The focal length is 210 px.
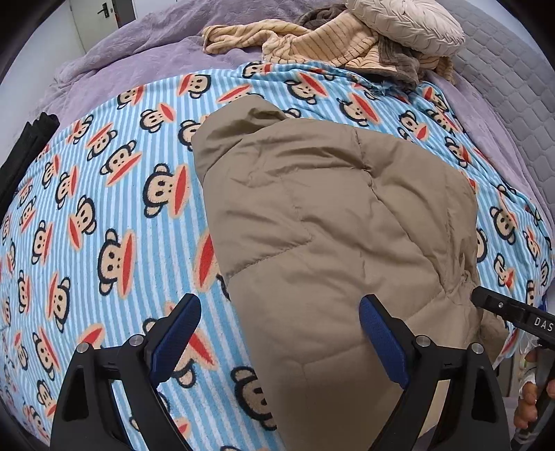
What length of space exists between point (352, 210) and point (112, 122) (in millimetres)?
459

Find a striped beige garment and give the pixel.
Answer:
[313, 41]

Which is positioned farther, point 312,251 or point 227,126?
point 227,126

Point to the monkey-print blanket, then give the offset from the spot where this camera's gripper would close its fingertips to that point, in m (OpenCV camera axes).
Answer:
(104, 194), offset (-0.259, -0.098, 0.104)

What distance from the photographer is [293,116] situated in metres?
0.318

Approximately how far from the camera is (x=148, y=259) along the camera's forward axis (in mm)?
214

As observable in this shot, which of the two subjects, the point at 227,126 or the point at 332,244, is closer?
the point at 332,244

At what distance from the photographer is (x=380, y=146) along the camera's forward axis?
0.488 ft

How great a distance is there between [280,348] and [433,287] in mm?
116

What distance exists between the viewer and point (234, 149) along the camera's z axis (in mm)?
167

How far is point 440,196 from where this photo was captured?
0.136 m

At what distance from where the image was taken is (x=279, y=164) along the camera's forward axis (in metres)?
0.149

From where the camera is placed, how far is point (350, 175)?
0.475 feet

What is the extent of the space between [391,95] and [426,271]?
45.2 cm

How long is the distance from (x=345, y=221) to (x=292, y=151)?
0.065 meters

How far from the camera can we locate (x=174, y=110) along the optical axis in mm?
310

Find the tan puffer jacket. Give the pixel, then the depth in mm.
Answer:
(333, 215), 132 mm

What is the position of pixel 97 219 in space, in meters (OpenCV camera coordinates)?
(-0.260, -0.025, 0.224)

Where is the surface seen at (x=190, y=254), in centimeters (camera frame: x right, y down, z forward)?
(-9.9, 2.0, 22.3)

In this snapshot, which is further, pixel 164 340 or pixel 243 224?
pixel 243 224
